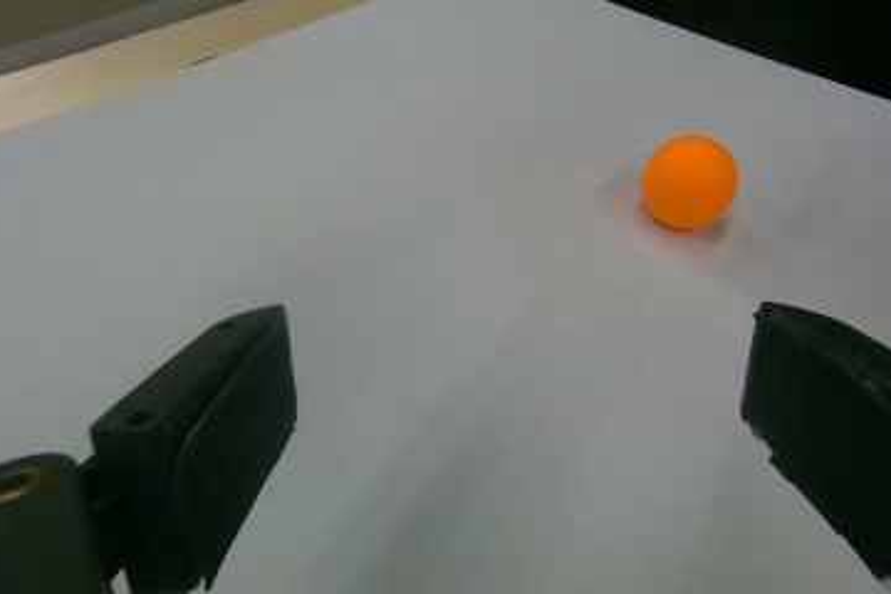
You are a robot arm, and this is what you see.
The true width of the ball is 40mm.
The scene depth at the ball is 222mm.
